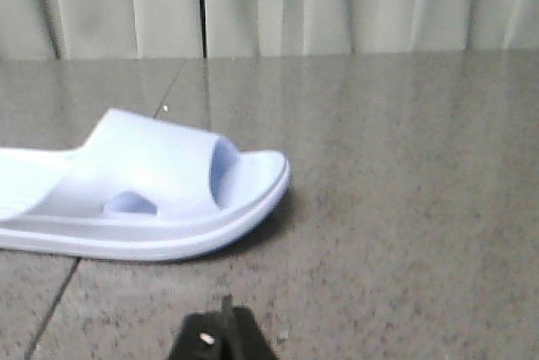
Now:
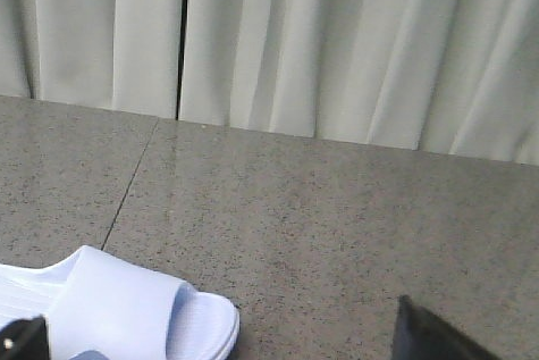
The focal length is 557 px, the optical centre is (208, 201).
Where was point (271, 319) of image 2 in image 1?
[327, 182]
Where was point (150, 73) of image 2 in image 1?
[172, 10]
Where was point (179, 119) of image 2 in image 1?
[208, 57]
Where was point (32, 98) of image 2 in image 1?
[58, 58]
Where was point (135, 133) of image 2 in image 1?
[163, 70]
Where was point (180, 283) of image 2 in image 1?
[220, 137]
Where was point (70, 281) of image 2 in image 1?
[99, 134]
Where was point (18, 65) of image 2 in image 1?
[41, 24]
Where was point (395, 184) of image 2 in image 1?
[448, 76]
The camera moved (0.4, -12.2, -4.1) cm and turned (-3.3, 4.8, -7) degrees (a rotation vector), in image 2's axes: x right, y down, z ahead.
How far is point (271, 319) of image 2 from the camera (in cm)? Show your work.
Match in image 1: (327, 182)
Lens distortion: small
Without the rotation = (327, 182) rotated by (3.3, -4.8, 7) degrees = (283, 162)
Disparity in y = 162 - 319 = -157 px
Pixels from centre = 162 - 201 = -39 px
Depth = (focal length * move down - pixels from centre * move ahead) / disparity = (557 * (-12.2) - (-39) * (-4.1)) / (-157) = (-6795.4 - 159.9) / (-157) = -6955.3 / (-157) = 44.3 cm
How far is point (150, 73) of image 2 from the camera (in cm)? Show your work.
Match in image 1: (172, 10)
Lens distortion: small
Without the rotation = (172, 10) rotated by (3.3, -4.8, 7) degrees = (150, -34)
Disparity in y = -34 - 73 = -107 px
Pixels from centre = -34 - 201 = -235 px
Depth = (focal length * move down - pixels from centre * move ahead) / disparity = (557 * (-12.2) - (-235) * (-4.1)) / (-107) = (-6795.4 - 963.5) / (-107) = -7758.9 / (-107) = 72.5 cm
